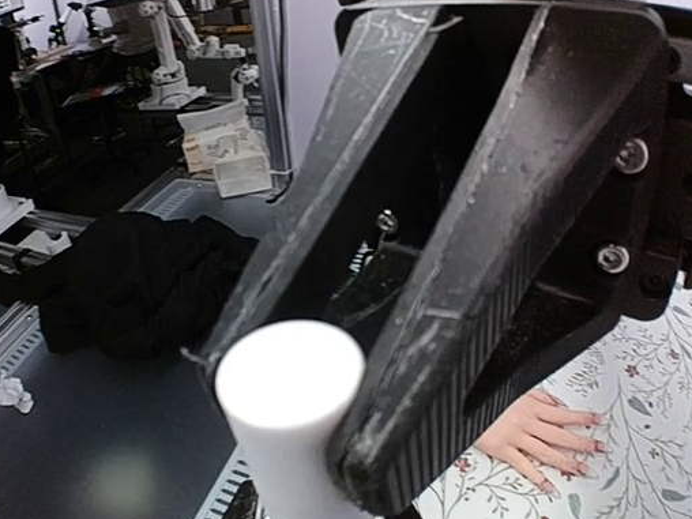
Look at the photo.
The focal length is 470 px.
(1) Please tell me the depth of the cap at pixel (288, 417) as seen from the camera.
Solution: About 1.7 inches.
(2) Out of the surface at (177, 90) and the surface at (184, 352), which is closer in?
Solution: The surface at (184, 352).
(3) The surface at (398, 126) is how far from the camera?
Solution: About 2.7 inches.
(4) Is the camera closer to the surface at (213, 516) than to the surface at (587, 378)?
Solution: Yes.
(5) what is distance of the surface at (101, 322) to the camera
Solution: About 18.5 inches.
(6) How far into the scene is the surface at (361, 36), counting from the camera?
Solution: About 3.1 inches.
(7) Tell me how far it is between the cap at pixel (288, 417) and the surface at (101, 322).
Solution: About 20.0 inches.
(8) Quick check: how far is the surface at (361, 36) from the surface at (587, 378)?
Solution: About 19.3 inches.
